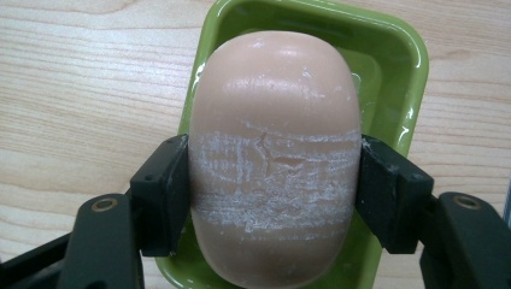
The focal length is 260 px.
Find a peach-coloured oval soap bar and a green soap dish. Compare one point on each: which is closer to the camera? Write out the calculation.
Peach-coloured oval soap bar: at (274, 143), depth: about 7.1 cm
Green soap dish: at (379, 43), depth: about 10.8 cm
Depths: 7.1 < 10.8
Closer to the camera: peach-coloured oval soap bar
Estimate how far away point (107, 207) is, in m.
0.063
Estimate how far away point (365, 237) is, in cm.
10.3
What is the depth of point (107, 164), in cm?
13.9
